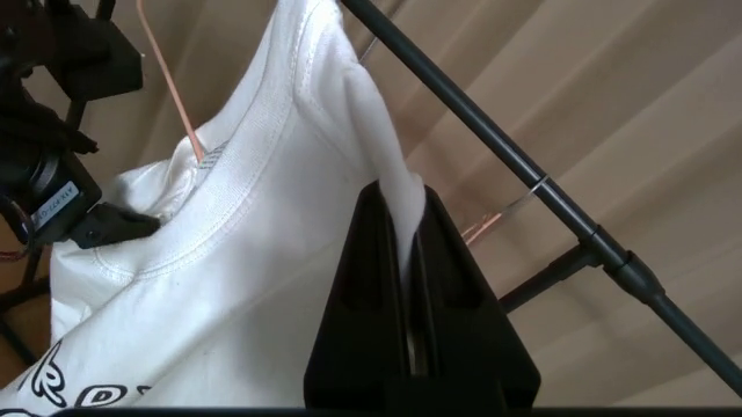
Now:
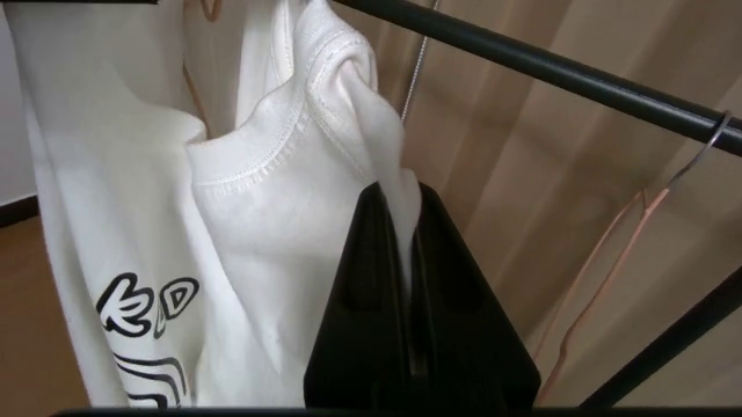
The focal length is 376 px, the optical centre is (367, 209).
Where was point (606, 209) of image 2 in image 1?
[468, 228]
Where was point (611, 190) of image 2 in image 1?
[476, 215]
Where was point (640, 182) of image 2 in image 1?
[497, 215]
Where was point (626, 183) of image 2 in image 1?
[487, 213]
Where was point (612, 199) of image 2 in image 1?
[474, 222]
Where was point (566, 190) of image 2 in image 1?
[445, 204]
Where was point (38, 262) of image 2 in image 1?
out of view
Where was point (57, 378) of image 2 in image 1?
out of view
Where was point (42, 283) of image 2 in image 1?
out of view
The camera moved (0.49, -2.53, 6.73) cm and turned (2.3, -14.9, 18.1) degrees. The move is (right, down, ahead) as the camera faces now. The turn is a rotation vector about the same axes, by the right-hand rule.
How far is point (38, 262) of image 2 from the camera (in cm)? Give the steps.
Same point in image 1: out of view, so can't triangulate
Estimated depth ≈ 123.8 cm
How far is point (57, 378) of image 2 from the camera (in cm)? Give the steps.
Same point in image 1: out of view, so can't triangulate
Estimated depth ≈ 100.4 cm
